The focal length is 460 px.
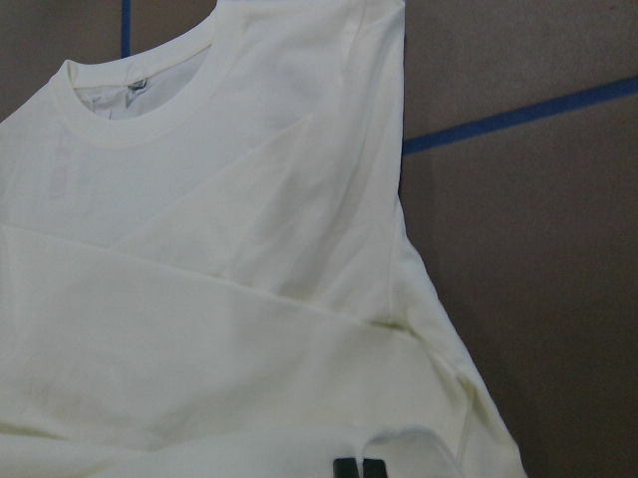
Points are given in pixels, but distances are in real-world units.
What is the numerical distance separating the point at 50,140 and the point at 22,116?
56 millimetres

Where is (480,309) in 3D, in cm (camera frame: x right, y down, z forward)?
(9.1, 4.1, 26.1)

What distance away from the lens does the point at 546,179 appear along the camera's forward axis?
0.868 ft

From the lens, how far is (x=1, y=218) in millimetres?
421

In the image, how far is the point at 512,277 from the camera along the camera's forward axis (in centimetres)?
25.9

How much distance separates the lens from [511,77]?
0.936 ft

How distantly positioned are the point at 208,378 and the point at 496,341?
0.18 meters

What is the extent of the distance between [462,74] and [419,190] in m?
0.08

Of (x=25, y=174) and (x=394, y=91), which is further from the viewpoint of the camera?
(x=25, y=174)

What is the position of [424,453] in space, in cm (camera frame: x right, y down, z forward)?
(4.5, 9.4, 20.1)

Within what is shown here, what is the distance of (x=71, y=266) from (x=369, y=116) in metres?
0.27

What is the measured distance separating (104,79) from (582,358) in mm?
429

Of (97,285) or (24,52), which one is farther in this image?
(24,52)

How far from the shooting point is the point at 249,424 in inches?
11.49

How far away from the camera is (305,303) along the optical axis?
0.972 ft

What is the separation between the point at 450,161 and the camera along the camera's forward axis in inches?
11.29

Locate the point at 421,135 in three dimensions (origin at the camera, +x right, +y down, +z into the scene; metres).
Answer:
(0.065, -0.066, 0.297)

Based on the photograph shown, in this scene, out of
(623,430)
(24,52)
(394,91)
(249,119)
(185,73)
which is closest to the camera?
(623,430)

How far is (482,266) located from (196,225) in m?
0.20

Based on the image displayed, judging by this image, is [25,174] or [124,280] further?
[25,174]

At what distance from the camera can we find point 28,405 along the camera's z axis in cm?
35.2

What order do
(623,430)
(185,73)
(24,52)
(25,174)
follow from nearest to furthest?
(623,430)
(185,73)
(25,174)
(24,52)

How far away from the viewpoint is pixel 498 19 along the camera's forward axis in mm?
297
